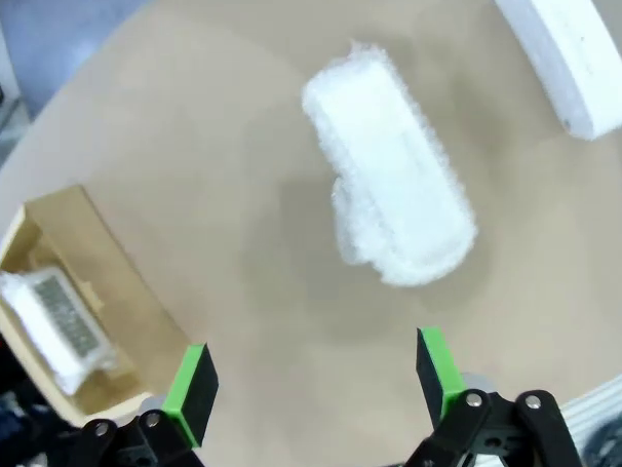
Input: Now find how far the spot at (x=322, y=399) is from the spot at (x=21, y=392). Measure in cm.
Output: 265.9
Input: Now find how far the spot at (x=322, y=318) is from the spot at (x=486, y=462). Measure in cm.
Output: 49.3
Input: Now find how far the spot at (x=611, y=70) is from the spot at (x=446, y=55). Measure in cm.
Output: 13.3
